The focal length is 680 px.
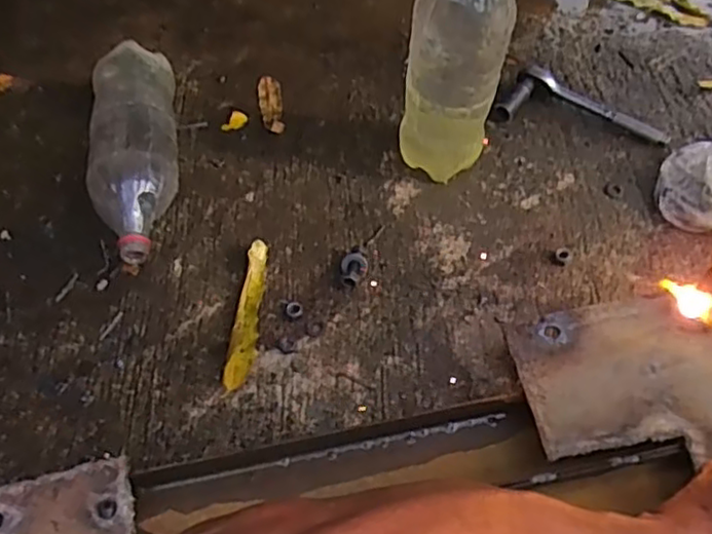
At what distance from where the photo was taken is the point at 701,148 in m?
0.738

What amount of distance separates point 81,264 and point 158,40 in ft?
1.167

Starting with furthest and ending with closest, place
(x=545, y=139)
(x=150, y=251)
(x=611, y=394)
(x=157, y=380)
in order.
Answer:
(x=545, y=139)
(x=150, y=251)
(x=157, y=380)
(x=611, y=394)

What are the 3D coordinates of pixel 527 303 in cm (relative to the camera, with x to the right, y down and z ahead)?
(17.1, 3.6, 68.0)

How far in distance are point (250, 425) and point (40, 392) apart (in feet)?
0.662

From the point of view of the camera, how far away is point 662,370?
579mm

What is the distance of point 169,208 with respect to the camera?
746mm

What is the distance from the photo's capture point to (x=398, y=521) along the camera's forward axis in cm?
23.2

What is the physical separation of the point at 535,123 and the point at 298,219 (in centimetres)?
30.8

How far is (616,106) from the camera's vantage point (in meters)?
0.829

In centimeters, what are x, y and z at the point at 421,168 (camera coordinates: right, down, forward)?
(7.4, -11.0, 76.4)

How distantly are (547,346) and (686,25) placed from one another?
567 millimetres

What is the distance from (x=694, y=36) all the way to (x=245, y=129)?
0.596 meters

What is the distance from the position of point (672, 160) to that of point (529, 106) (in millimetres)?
174

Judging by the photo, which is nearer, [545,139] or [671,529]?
[671,529]

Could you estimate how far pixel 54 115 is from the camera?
32.67 inches

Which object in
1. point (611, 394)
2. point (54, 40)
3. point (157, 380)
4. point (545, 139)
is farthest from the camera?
point (54, 40)

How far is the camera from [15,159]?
0.796 meters

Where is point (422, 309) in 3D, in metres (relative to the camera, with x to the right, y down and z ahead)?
(0.067, 0.042, 0.680)

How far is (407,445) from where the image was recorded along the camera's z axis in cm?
59.7

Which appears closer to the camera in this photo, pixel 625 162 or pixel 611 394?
pixel 611 394

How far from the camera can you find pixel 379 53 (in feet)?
2.914

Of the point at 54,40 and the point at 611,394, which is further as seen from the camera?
the point at 54,40
